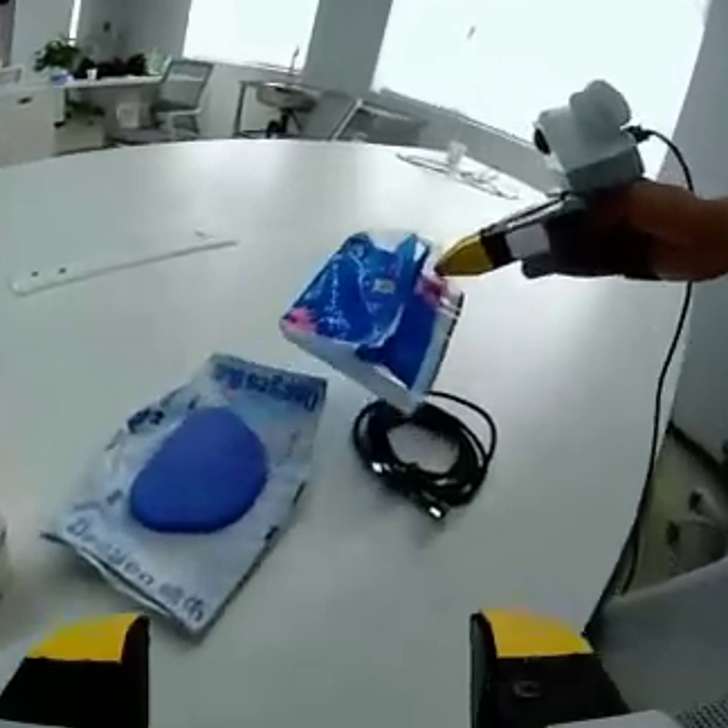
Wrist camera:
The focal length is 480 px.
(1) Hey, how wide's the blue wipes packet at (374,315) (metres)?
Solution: 0.103
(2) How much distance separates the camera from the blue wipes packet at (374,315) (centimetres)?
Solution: 30.9
